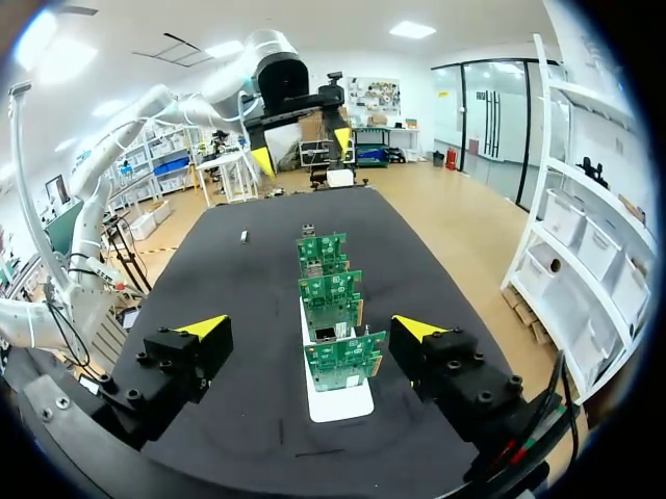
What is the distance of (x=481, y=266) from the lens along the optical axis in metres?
1.410

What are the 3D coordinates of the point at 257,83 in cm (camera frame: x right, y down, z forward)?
(-8.5, -21.9, 23.5)

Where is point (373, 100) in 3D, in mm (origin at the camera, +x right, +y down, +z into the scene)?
(1080, -2908, 3701)

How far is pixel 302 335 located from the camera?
0.322 meters

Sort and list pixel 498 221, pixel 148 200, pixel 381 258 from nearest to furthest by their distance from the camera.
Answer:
pixel 381 258
pixel 498 221
pixel 148 200

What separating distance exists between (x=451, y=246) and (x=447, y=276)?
1557mm

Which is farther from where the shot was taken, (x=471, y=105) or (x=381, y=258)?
(x=471, y=105)

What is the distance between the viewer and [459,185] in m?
2.911

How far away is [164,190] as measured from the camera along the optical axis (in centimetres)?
403.6

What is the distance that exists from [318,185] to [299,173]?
1.088m

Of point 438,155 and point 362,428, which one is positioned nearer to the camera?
point 362,428

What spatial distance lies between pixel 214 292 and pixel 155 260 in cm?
215.4

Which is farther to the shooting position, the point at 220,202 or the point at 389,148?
the point at 389,148

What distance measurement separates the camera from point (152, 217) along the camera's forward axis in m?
2.542

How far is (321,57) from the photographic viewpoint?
10.294 feet

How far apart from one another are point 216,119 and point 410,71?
4.966 metres

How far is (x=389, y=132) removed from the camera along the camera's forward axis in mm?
4017

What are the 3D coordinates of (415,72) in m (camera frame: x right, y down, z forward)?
(2.068, -3.697, 3.337)

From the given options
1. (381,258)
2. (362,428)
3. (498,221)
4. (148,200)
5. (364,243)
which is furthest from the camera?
(148,200)

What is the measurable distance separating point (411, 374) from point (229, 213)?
0.786 meters

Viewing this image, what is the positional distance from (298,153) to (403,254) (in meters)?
3.850

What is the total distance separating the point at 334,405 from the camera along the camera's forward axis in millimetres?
216

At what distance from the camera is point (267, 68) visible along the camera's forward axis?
20.5 cm
